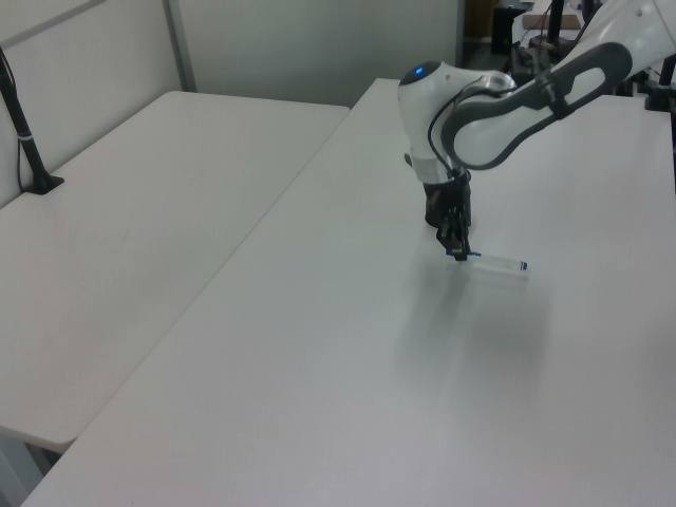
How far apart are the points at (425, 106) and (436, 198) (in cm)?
16.7
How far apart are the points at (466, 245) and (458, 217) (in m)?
0.087
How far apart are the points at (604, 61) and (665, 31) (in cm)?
8.0
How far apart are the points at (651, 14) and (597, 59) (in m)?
0.081
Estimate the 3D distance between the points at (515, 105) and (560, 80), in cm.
6.1
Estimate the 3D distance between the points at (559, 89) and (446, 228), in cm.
31.9
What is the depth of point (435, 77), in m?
0.948
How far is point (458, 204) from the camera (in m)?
1.065
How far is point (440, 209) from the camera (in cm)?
107.5
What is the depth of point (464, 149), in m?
0.890
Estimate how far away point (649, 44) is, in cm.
80.6
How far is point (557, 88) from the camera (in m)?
0.830
